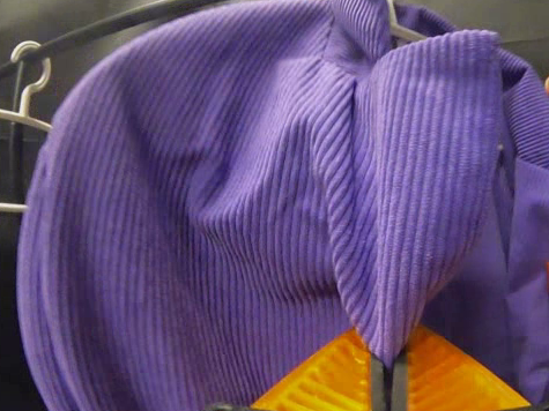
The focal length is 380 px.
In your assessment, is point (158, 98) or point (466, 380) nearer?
point (466, 380)

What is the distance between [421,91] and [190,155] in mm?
101

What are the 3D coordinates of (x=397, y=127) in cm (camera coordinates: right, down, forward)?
(3.6, -2.6, 10.4)

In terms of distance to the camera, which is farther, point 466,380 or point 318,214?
point 318,214

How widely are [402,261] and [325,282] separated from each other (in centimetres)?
4.5

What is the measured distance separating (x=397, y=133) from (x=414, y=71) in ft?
0.08

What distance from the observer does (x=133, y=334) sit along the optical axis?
0.454 feet

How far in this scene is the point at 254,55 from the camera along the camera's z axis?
0.499 ft

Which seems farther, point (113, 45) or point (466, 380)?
point (113, 45)

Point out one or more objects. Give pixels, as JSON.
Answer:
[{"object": "purple shirt", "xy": [205, 188]}]

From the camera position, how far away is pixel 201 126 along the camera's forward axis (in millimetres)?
156

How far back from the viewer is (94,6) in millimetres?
564

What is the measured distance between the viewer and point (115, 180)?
0.463 feet

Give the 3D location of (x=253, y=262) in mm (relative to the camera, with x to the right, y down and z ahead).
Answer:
(-9, 26, 150)

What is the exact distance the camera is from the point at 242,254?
0.492 ft

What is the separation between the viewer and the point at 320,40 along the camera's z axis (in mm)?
148

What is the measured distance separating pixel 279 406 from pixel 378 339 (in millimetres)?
44

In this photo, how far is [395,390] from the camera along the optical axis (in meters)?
0.09
